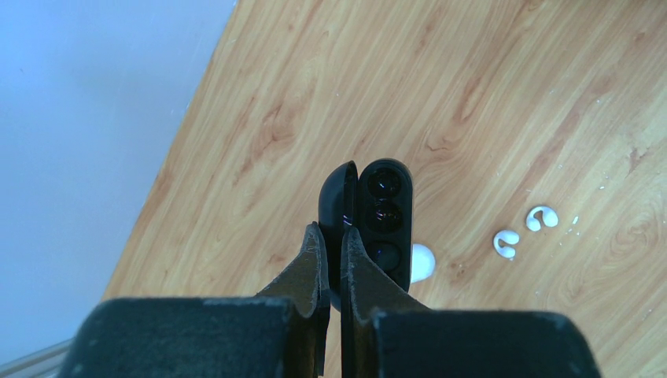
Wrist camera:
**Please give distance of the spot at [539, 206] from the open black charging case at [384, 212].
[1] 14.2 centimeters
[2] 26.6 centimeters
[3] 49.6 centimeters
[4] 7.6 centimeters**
[2]

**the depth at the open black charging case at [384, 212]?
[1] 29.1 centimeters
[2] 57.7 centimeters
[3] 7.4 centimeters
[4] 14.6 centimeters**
[4]

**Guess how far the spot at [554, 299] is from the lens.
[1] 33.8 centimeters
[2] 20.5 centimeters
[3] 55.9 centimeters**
[1]

